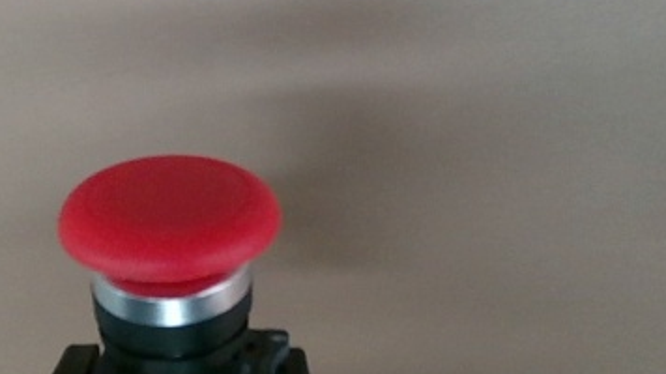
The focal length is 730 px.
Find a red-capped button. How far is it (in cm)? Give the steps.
Location: (159, 223)
Opposite edges: (58, 225), (279, 225)
Apparent span = 279 − 58 = 221 px
Real span ≈ 3.8 cm
Distance from the camera = focal length × real span / apparent span = 730 × 3.8 / 221 = 12.6 cm
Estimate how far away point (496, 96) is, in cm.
30.4
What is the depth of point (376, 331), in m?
0.336
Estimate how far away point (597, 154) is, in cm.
30.3
